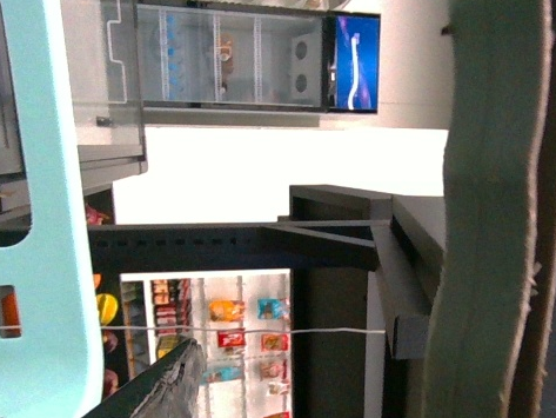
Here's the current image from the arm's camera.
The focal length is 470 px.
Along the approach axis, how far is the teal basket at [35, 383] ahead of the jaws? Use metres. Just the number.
0.082
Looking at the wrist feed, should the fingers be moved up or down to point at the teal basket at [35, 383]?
down
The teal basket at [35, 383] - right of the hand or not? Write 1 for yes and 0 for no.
0
